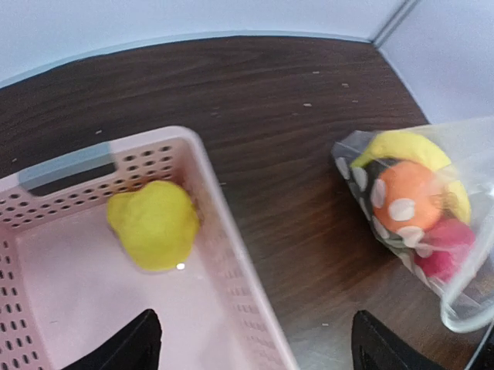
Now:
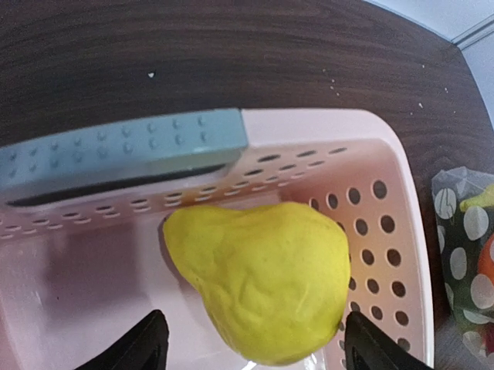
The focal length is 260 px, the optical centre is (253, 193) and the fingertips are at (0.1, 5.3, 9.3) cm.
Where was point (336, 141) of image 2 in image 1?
[154, 143]
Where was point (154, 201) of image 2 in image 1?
[97, 192]
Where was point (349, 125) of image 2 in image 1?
[161, 134]
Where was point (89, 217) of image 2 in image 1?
[69, 205]
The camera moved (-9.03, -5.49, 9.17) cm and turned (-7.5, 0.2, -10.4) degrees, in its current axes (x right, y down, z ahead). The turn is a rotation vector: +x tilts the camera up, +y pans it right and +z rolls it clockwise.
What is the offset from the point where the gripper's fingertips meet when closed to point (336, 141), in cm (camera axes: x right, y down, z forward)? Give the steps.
Match in image 1: (154, 143)
Lens distortion: too large to triangulate
Depth: about 7.8 cm
Right of the camera = (x - centre x) * depth / focal length = (336 - 253) * 7.8 / 260 = 2.5 cm
Down from the camera = (y - centre y) * depth / focal length = (141 - 193) * 7.8 / 260 = -1.6 cm
Offset = (right, down, depth) - fingertips = (2.5, -1.6, 7.8) - (0.1, 5.3, 9.3) = (2.4, -6.9, -1.5) cm
Between the fingers? no
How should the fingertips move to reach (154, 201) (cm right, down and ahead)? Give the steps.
Match in image 1: (97, 192)
Lens distortion: too large to triangulate
Depth: about 10.3 cm
Right of the camera: about -4.1 cm
Down from the camera: about 0.4 cm
Offset = (right, down, depth) - fingertips = (-4.1, 0.4, 10.3) - (0.1, 5.3, 9.3) = (-4.2, -4.9, 1.0) cm
Between the fingers? no
